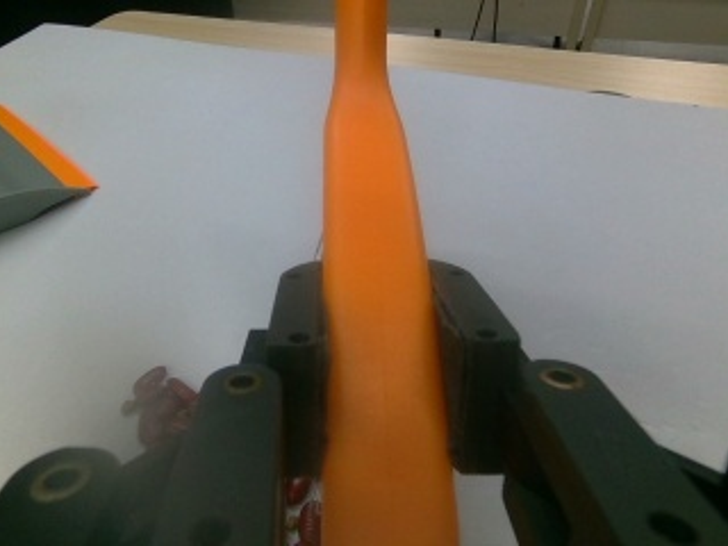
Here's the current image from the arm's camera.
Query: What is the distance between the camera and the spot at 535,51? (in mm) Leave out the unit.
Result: 411
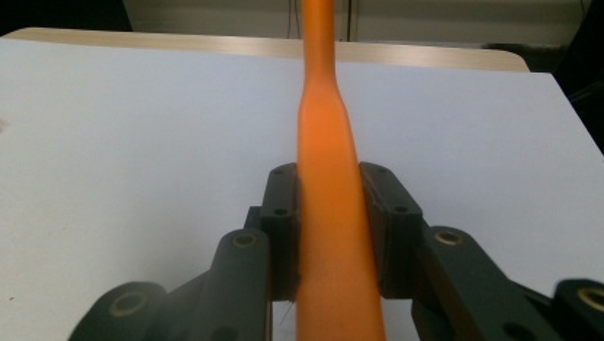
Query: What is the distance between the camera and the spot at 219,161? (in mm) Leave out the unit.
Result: 236
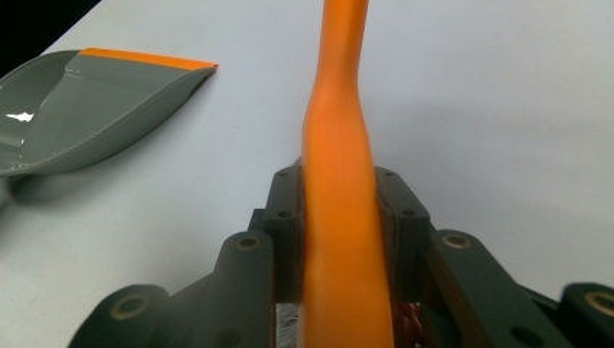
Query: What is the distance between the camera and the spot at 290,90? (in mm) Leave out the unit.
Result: 213
